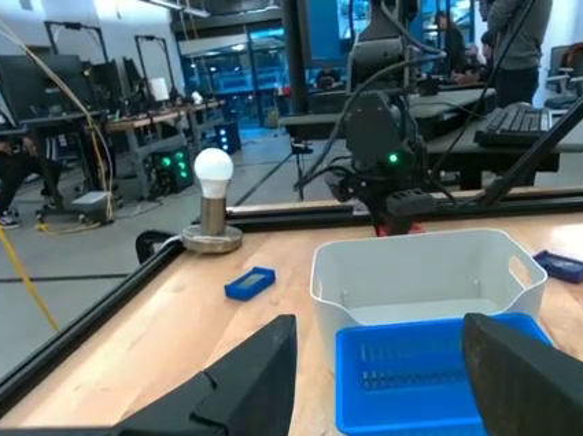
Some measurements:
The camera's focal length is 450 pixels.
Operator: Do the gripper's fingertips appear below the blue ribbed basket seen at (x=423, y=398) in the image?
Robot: no
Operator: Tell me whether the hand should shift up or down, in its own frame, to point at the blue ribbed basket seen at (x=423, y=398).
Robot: down
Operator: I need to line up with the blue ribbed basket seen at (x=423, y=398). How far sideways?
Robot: right by 5.7 centimeters
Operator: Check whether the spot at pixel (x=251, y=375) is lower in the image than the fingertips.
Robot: yes
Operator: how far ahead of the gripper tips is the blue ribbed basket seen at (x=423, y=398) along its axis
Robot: 19.2 centimeters
